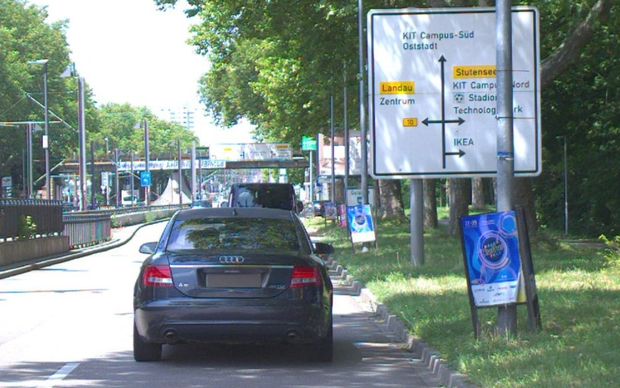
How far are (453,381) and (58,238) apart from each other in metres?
34.9

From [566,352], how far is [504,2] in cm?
2996

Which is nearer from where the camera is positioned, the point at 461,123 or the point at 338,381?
the point at 338,381

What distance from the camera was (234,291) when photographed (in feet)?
61.5

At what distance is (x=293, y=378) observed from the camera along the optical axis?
19.3 metres

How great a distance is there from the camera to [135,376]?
19298 mm

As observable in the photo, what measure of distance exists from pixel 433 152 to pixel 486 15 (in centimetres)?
278

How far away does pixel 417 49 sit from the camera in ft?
136

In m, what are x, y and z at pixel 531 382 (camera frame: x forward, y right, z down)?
(16.59, 1.70, 1.43)

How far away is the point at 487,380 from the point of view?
16489mm

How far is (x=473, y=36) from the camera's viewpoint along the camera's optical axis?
136ft

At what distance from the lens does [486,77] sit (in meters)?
41.4

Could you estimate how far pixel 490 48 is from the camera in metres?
41.4

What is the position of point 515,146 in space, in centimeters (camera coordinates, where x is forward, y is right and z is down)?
(4133, 392, -90)

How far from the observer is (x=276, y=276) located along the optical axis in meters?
18.7

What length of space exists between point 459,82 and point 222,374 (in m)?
22.4

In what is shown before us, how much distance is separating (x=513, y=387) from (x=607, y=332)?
5217 millimetres

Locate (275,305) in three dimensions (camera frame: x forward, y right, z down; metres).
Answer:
(18.56, -0.30, 0.95)

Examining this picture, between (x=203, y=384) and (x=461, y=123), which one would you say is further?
(x=461, y=123)

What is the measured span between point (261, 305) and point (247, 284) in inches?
8.4
